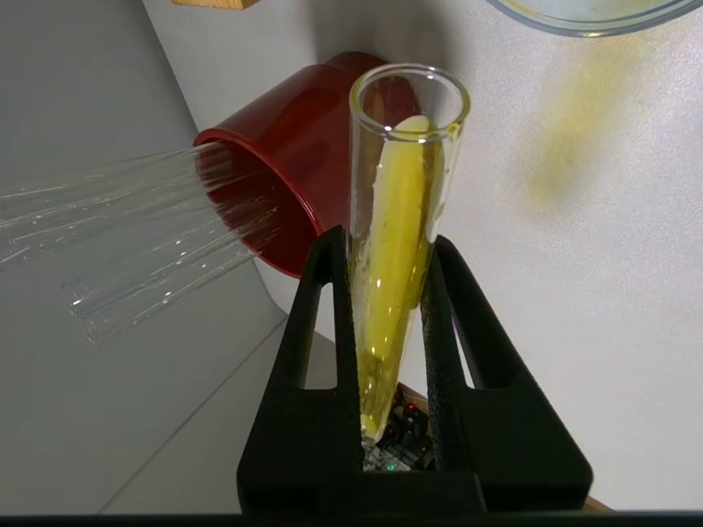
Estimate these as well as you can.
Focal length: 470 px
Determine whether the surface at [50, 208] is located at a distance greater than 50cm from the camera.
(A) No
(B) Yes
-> (A) No
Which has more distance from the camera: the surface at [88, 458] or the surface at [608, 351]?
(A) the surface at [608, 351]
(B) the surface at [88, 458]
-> (B) the surface at [88, 458]
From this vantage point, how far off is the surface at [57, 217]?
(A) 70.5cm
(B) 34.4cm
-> (B) 34.4cm
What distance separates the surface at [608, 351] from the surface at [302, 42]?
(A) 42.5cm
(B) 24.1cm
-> (B) 24.1cm
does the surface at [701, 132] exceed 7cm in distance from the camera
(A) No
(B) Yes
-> (B) Yes
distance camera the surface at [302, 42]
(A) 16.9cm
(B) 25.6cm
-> (B) 25.6cm
